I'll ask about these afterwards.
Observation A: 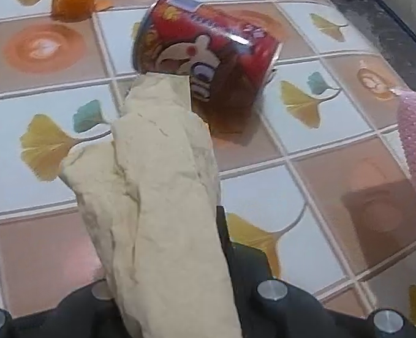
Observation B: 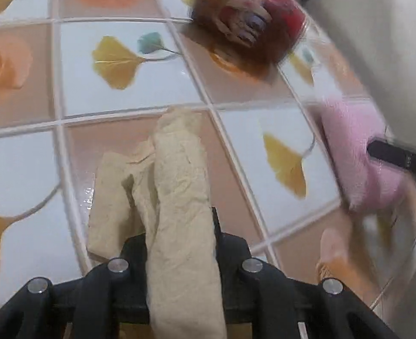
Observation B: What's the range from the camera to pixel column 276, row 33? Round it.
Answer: Pixel column 276, row 33 sits about 8 inches away.
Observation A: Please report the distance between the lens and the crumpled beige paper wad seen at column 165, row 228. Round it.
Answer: Looks like 3 inches.
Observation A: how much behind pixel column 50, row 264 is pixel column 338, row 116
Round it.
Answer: Approximately 5 inches.
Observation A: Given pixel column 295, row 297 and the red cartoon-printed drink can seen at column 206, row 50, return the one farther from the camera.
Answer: The red cartoon-printed drink can seen at column 206, row 50, I'd say.
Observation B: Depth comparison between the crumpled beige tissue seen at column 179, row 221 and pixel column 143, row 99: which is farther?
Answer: Pixel column 143, row 99 lies farther out.
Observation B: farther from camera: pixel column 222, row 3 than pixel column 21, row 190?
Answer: yes
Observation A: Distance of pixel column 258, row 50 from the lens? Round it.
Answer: Around 9 inches.
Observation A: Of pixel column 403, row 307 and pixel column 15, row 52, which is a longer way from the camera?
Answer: Pixel column 15, row 52 is further.
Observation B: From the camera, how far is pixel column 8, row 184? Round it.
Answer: The depth is 4 inches.
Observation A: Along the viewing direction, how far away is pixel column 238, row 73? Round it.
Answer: The depth is 9 inches.
